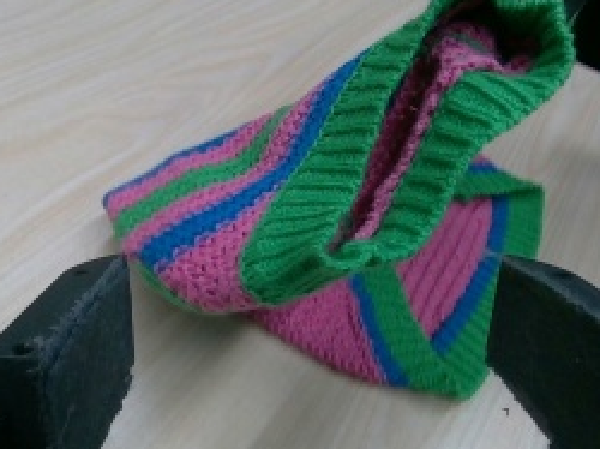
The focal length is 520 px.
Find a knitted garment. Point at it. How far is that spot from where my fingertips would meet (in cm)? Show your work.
Where the fingertips would meet: pixel (311, 289), depth ≈ 11.4 cm
Knitted garment: pixel (298, 200), depth ≈ 12.7 cm
Ahead = object depth − fingertip depth = 12.7 − 11.4 = 1.3 cm
Right of the fingertips ≈ -0.2 cm
Down from the fingertips ≈ -2.1 cm
Total distance = √(ahead² + right² + down²) = √(1.3² + (-0.2)² + (-2.1)²) = 2.5 cm
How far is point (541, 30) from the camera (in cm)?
12.7
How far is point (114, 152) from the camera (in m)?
0.23
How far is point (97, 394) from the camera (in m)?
0.08
